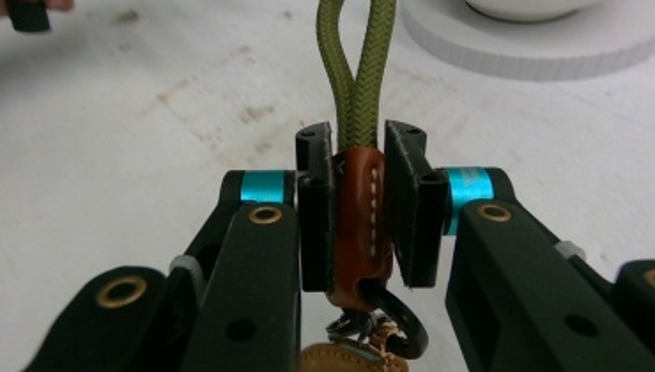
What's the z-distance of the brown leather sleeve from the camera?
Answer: Somewhere near 99 mm.
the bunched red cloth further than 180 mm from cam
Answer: I can't see the bunched red cloth here.
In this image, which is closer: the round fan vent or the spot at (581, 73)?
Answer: No round fan vent in view, so I can't say.
